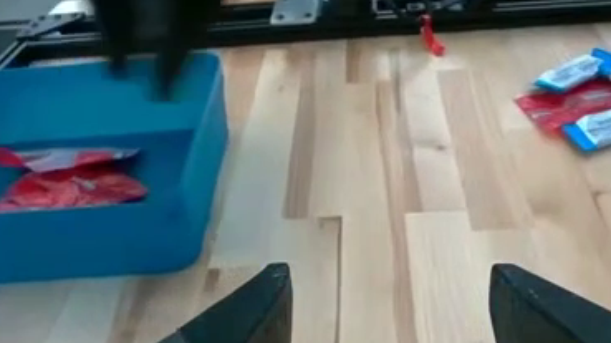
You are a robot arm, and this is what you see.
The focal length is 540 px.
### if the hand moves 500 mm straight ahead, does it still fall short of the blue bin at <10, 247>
no

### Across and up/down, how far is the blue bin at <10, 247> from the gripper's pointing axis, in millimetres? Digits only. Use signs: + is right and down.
[-214, 87]

